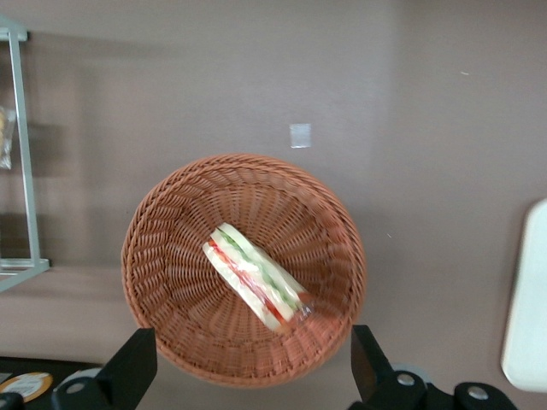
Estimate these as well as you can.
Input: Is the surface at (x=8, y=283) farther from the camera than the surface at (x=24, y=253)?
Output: No
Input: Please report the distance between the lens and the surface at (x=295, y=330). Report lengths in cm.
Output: Its depth is about 45.2 cm.
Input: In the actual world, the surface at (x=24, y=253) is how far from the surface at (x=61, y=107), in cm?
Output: I get 20.9 cm.
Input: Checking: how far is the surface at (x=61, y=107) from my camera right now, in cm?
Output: Estimated at 43.1 cm.
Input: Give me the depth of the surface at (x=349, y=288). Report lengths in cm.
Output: 40.3 cm or so.
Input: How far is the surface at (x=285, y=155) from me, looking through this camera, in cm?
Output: It's 43.0 cm away.
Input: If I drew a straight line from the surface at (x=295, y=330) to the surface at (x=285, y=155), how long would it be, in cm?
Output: Roughly 23.8 cm in a straight line.
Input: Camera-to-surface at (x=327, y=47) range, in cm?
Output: 40.9 cm from the camera.
